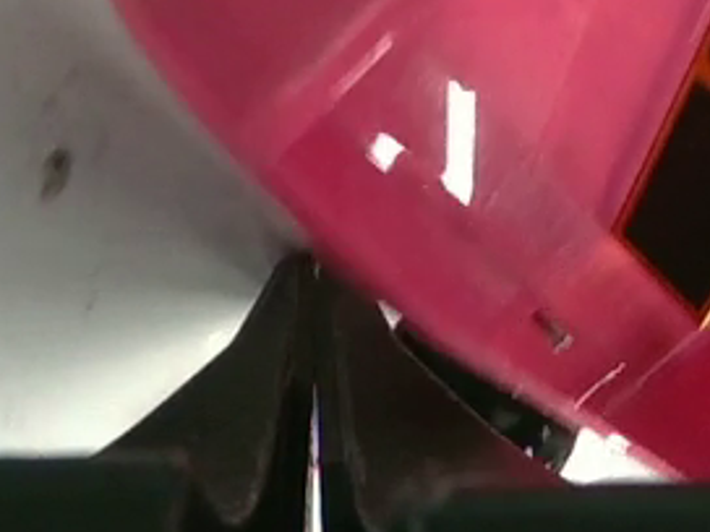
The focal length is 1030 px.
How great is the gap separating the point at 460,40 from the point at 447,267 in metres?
0.04

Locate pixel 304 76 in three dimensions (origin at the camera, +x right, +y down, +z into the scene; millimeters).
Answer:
(-5, -18, 98)

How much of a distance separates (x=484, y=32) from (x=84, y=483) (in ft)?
0.32

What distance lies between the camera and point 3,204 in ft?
0.38

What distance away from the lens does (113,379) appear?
5.74 inches

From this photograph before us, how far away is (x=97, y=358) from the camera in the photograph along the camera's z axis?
0.463 feet

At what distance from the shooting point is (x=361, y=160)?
0.418 feet

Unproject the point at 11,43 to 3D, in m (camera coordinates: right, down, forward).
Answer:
(-0.035, -0.023, 0.101)

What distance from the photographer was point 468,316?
0.15 meters

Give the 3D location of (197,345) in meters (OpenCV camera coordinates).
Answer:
(-0.023, 0.011, 0.151)

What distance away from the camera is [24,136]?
0.360ft

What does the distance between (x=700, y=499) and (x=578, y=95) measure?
4.25 inches

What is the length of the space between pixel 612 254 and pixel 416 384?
0.08 meters

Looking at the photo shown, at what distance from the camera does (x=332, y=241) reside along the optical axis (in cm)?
13.2

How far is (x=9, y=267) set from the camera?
121 millimetres

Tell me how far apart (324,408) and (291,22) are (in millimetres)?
37

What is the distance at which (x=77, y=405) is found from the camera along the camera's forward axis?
5.73 inches
